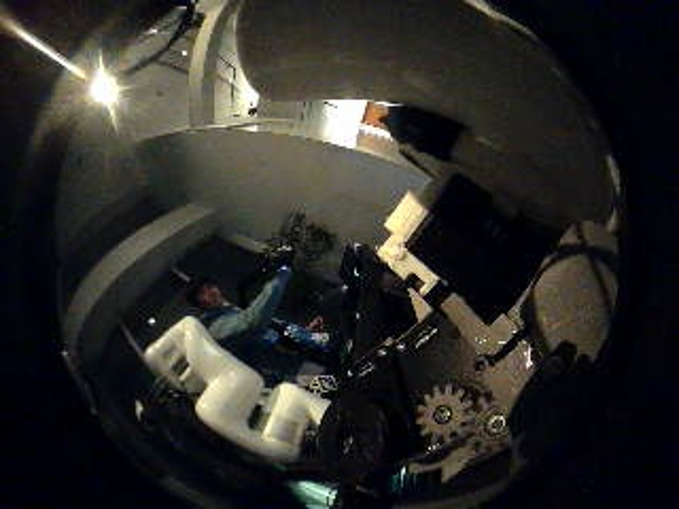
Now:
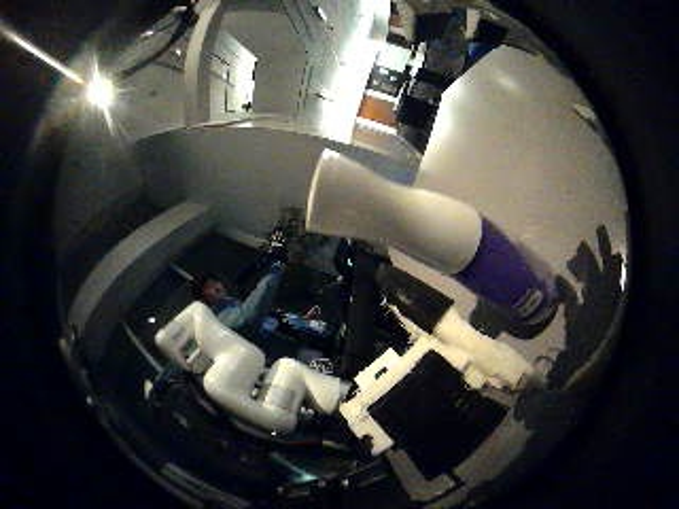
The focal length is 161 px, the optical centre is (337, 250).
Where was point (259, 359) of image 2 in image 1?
[257, 383]
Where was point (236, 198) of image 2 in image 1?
[239, 202]
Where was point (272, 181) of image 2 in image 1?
[275, 185]
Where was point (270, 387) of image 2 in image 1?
[269, 417]
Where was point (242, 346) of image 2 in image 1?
[238, 369]
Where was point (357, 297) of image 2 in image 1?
[363, 312]
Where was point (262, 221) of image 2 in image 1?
[264, 226]
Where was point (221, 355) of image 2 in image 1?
[215, 377]
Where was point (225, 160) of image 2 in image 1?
[229, 163]
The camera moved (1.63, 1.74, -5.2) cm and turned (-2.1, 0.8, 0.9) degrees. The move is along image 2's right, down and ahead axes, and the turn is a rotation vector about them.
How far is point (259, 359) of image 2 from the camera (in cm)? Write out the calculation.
In image 1: (257, 383)
Lens distortion: too large to triangulate
Depth ≈ 28.6 cm
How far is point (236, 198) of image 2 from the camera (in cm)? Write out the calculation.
In image 1: (239, 202)
Lens distortion: too large to triangulate
Depth ≈ 230.5 cm
